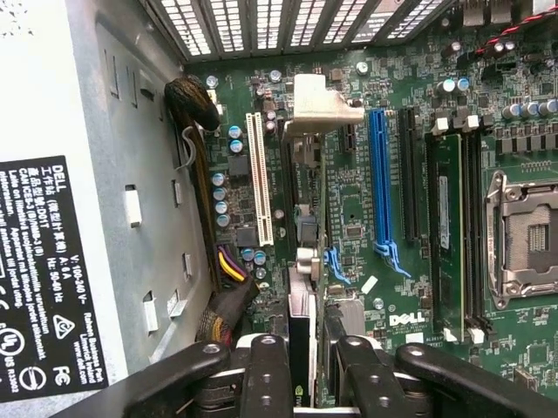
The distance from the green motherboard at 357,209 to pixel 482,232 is 9.1 cm.
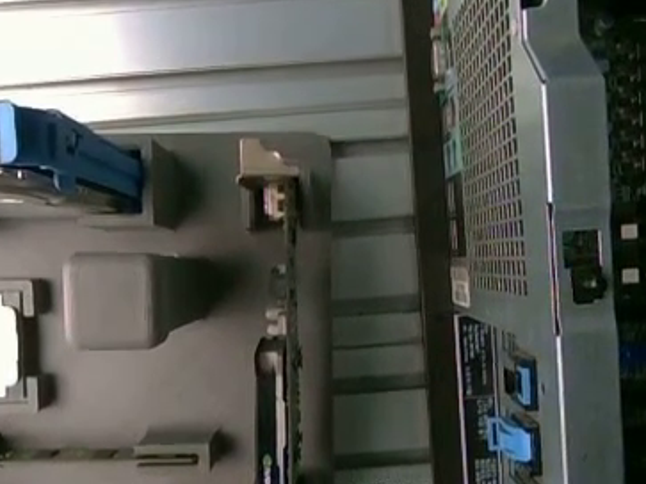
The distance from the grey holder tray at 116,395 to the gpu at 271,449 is 11.2 cm.
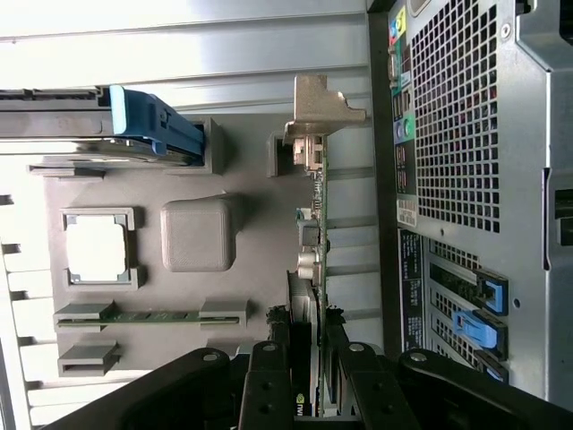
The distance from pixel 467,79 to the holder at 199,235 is 14.1 cm.
